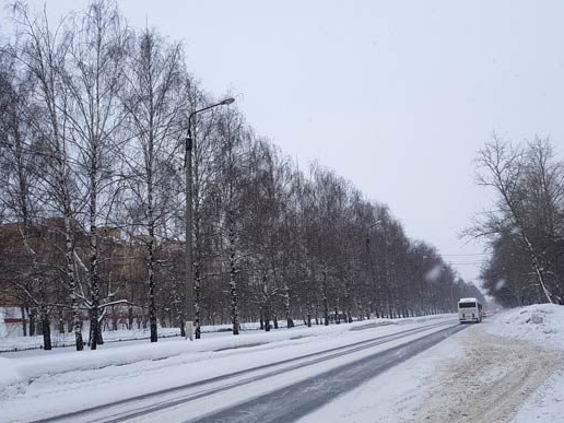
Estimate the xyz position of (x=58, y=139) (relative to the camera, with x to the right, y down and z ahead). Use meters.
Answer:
(-9.82, -3.17, 21.34)

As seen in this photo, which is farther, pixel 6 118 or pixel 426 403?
pixel 6 118

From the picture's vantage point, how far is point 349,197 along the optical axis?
60.7 m

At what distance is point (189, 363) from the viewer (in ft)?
53.9

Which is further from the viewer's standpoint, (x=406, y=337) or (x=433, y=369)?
(x=406, y=337)

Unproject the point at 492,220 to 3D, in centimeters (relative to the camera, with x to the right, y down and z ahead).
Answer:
(1890, 79, 4391)

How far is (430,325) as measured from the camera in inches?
1959

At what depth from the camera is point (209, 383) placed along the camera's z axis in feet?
38.3

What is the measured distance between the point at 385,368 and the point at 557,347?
28.2 feet

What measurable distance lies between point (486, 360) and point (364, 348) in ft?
24.3

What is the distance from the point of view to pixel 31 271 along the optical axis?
24.1m

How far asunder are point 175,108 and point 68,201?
25.5ft

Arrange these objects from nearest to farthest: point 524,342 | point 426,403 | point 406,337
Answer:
point 426,403, point 524,342, point 406,337

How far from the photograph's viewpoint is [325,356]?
57.9 ft

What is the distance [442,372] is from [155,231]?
19.1 m

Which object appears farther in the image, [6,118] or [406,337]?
[406,337]

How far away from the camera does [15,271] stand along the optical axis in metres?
22.9

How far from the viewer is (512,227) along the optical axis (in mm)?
42985

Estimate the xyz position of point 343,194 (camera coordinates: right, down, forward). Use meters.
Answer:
(7.13, -2.02, 56.36)

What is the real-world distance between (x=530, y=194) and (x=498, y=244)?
19.7 ft

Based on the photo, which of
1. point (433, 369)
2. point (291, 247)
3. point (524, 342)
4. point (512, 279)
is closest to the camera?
point (433, 369)

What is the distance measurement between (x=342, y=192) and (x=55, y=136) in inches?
1526

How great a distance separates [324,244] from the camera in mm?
48030
